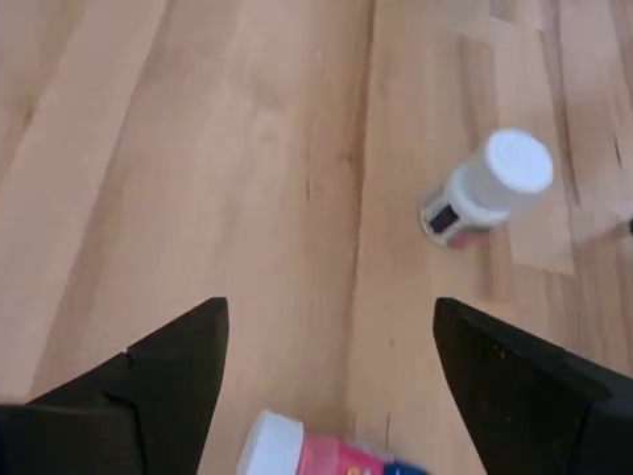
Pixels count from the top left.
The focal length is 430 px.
Looking at this photo, what's the depth of the surface at (x=361, y=316)? Use inches. Return JSON. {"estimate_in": 8.6}
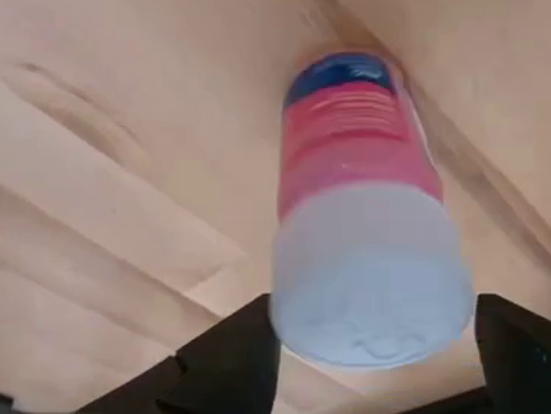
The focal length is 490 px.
Looking at this photo, what's the depth of the surface at (x=471, y=53)? Use inches. Return JSON. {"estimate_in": 4.9}
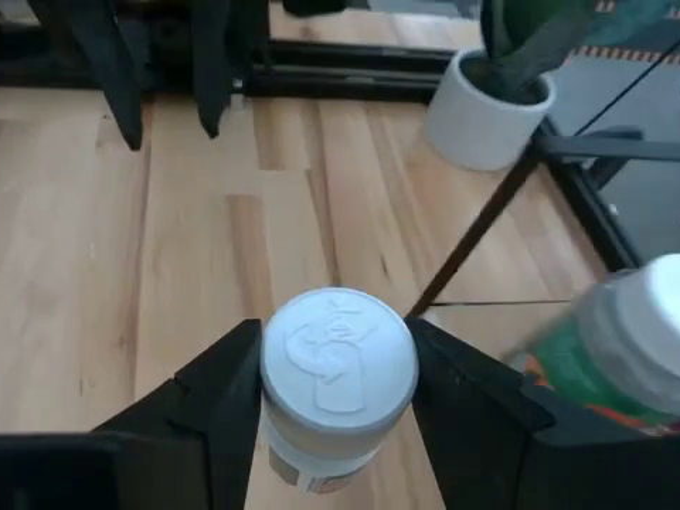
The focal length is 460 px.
Looking at this photo, what's the depth of the surface at (x=332, y=162)? Use inches. Return JSON. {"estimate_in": 16.6}
